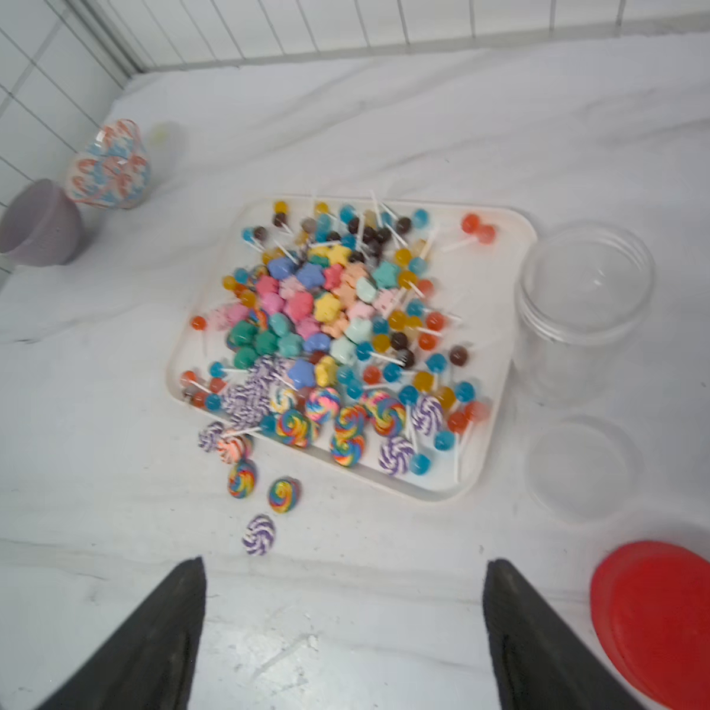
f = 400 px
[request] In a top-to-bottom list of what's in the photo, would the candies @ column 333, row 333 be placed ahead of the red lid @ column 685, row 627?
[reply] yes
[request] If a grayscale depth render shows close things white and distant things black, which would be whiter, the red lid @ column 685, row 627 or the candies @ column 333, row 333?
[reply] the red lid
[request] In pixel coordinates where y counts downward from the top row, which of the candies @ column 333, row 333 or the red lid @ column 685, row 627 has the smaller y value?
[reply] the candies
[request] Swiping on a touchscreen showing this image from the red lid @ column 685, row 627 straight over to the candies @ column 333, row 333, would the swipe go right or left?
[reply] left
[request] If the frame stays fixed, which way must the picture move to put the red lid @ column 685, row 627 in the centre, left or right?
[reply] left
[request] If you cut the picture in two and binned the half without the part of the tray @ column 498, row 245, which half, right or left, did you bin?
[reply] left
